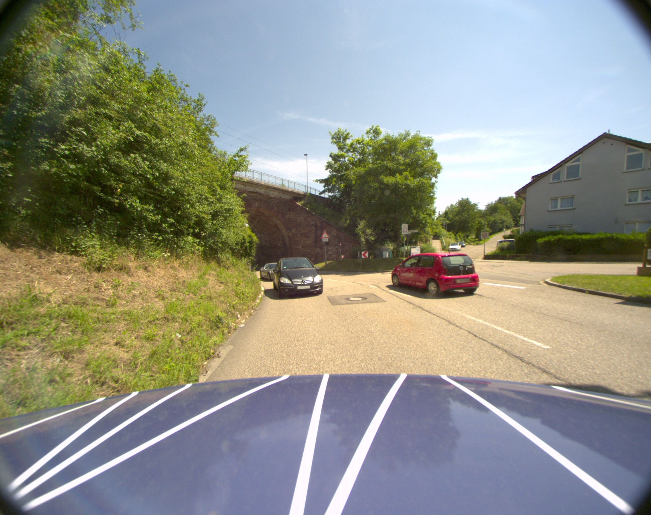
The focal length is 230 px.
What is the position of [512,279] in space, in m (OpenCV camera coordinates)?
(9.68, 0.99, 11.92)

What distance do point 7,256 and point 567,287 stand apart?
45.9ft

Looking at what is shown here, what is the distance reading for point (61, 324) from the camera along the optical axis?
8.65 feet

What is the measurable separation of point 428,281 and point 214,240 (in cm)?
793

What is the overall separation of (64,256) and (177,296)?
189cm

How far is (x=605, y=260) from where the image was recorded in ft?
58.7

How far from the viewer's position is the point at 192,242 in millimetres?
8215

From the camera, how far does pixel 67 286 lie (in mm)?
3396

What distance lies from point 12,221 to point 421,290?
9546 millimetres

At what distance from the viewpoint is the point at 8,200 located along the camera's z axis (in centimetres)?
358

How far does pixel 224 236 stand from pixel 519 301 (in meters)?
10.8

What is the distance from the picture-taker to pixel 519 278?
12.0 metres

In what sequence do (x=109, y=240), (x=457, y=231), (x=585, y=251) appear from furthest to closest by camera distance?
(x=457, y=231), (x=585, y=251), (x=109, y=240)

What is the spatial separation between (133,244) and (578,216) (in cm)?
3349

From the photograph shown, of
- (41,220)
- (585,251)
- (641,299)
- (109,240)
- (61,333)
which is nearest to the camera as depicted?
(61,333)

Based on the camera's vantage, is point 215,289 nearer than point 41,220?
No

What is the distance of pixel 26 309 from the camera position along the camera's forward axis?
260 centimetres

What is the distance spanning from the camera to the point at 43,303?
292 cm

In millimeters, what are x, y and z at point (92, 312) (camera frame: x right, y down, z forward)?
(-3353, 747, 3269)

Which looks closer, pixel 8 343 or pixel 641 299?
pixel 8 343

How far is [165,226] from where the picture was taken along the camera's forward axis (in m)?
6.47

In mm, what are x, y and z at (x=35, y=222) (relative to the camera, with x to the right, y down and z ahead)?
(-4729, -604, 3710)

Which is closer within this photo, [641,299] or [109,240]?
[109,240]
